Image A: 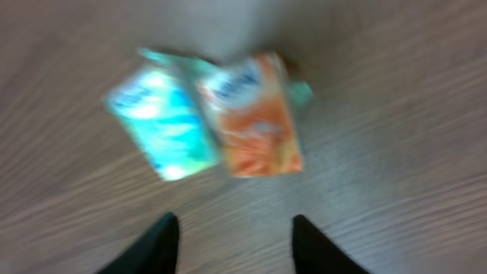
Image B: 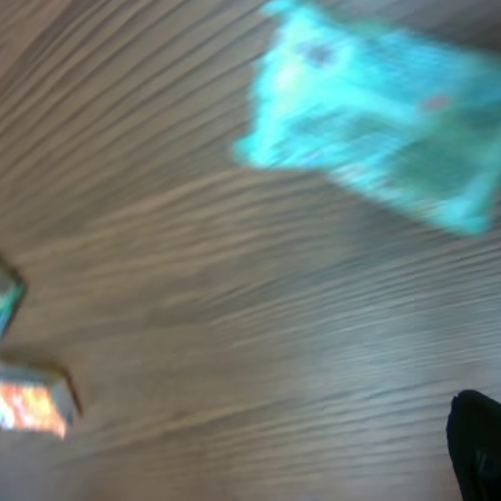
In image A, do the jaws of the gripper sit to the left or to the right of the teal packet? Right.
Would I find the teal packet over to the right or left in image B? Right.
